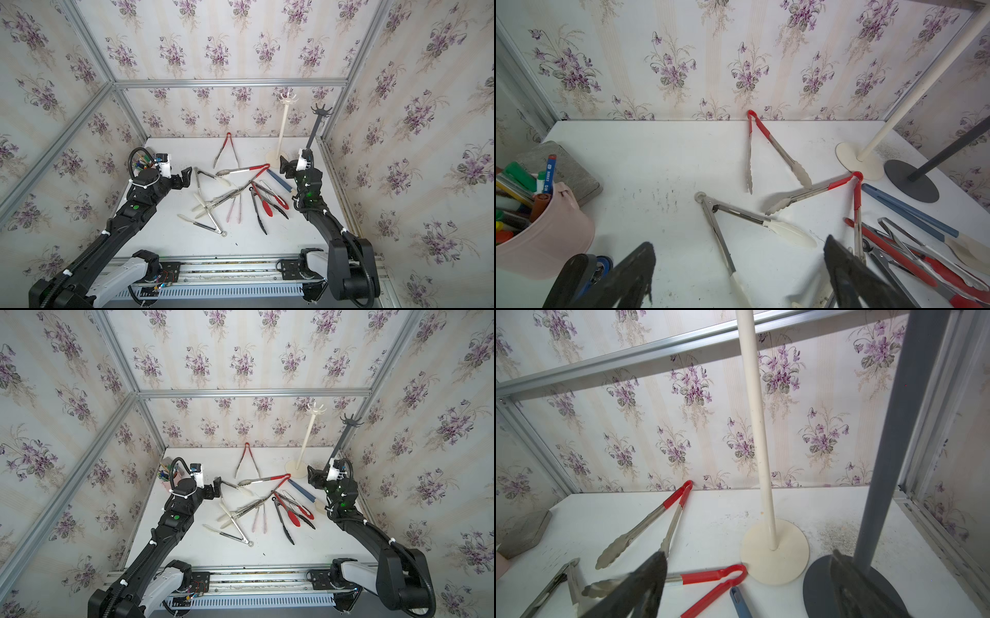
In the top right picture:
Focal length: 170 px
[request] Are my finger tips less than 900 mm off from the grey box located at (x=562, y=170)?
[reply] Yes.
